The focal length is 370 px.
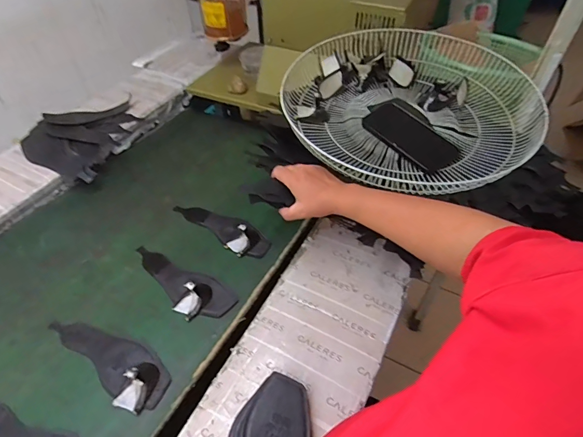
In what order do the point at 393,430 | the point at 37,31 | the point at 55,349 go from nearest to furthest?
the point at 393,430 < the point at 55,349 < the point at 37,31

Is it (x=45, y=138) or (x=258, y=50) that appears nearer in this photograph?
(x=45, y=138)

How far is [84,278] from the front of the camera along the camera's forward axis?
683 mm

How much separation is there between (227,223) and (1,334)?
42.8cm

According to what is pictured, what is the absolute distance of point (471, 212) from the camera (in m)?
0.457

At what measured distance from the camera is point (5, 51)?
1.440m

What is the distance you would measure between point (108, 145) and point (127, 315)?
1.581ft

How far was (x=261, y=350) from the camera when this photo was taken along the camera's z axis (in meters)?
0.549

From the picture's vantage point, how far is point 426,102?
70.9cm

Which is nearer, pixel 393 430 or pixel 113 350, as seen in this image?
pixel 393 430

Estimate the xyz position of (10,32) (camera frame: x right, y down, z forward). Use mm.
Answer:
(-1116, -736, 1435)

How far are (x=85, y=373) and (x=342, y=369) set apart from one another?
0.387m

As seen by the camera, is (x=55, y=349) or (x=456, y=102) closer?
(x=55, y=349)

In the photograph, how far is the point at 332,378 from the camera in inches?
20.63

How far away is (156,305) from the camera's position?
64.4 centimetres

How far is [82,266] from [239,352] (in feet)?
1.227

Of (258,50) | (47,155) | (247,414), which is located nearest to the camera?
(247,414)

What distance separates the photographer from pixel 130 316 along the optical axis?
0.627 meters

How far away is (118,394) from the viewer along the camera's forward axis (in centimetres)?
53.3

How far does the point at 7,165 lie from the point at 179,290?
0.565m

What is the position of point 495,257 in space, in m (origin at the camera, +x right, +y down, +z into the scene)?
(0.184, 0.035, 0.341)

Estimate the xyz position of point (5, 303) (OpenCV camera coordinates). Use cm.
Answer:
(-49.6, 14.8, 63.0)

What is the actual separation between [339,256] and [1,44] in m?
1.626
